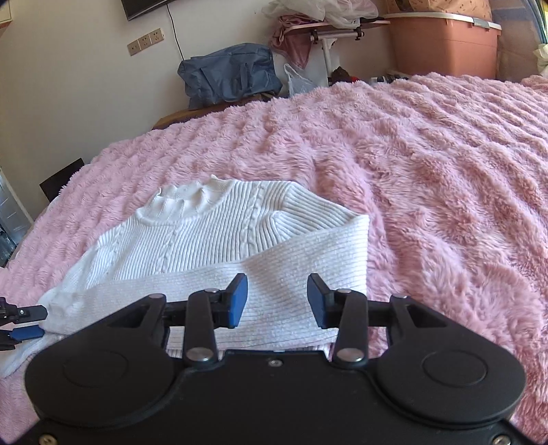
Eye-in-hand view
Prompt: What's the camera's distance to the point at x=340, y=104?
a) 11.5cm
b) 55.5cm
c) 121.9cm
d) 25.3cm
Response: b

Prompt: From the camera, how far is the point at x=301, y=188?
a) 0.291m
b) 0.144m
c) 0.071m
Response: a

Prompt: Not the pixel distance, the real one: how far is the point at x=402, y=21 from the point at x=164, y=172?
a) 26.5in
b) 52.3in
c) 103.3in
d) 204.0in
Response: b

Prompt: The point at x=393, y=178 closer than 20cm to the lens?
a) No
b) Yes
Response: a

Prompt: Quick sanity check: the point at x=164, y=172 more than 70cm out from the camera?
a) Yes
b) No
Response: b

